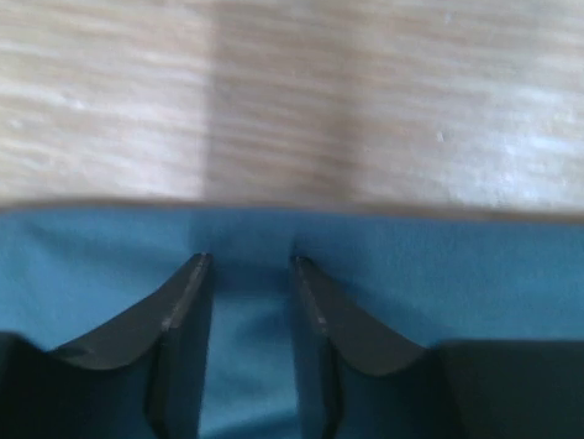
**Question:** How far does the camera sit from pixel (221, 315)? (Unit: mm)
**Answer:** approx. 160 mm

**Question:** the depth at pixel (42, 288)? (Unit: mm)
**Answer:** approx. 170 mm

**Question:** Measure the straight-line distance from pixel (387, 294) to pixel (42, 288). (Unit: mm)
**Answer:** approx. 121 mm

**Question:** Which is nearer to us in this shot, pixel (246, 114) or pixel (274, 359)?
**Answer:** pixel (246, 114)

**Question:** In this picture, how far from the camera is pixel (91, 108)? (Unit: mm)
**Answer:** approx. 144 mm

